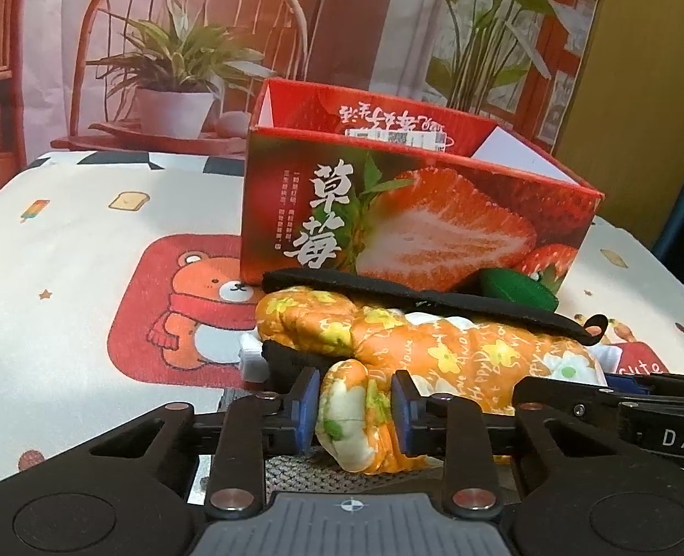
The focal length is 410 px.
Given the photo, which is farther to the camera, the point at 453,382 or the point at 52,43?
the point at 52,43

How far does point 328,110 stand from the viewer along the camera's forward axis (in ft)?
1.468

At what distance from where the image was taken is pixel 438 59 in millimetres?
600

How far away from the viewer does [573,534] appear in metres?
0.044

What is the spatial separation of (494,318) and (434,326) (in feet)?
0.111

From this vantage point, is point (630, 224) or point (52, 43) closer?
point (52, 43)

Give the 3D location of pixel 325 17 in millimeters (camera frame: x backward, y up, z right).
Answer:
(-547, 406, -28)

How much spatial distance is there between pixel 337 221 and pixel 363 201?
24mm

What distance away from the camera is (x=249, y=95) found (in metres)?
0.614

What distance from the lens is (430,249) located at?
12.42 inches

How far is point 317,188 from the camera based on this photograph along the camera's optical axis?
277 millimetres

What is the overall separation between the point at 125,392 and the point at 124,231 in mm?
190

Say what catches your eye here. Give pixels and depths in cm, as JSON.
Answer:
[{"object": "orange floral oven mitt", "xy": [432, 350], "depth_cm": 16.2}, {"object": "tablecloth", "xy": [58, 260], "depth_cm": 29.8}, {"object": "strawberry box", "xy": [405, 217], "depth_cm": 29.7}]

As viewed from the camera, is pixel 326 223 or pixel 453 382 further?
pixel 326 223

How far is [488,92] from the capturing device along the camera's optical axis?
639 mm

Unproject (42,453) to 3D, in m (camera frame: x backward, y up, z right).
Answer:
(-0.166, -0.097, -0.166)

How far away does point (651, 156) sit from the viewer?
70.1 cm

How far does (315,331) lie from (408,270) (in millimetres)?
168
